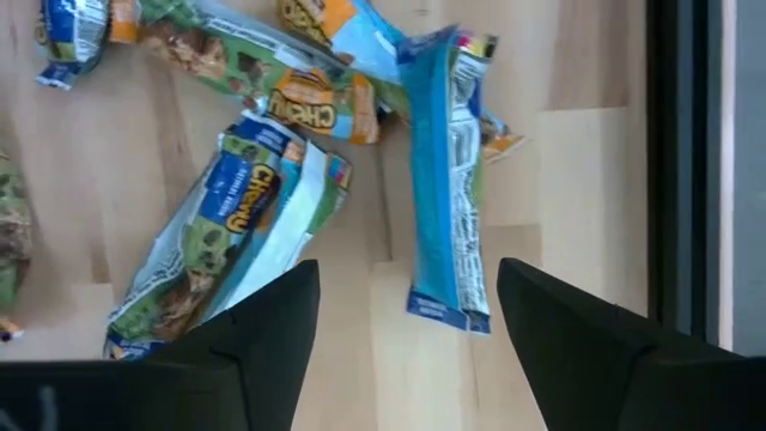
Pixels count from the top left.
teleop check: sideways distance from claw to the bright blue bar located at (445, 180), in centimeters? Maybe 1.4cm right.
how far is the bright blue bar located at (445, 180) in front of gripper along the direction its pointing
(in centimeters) 4.5cm more.
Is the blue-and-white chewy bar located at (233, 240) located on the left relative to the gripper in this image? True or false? true
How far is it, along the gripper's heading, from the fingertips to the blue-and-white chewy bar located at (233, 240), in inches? Looks like 2.5in.
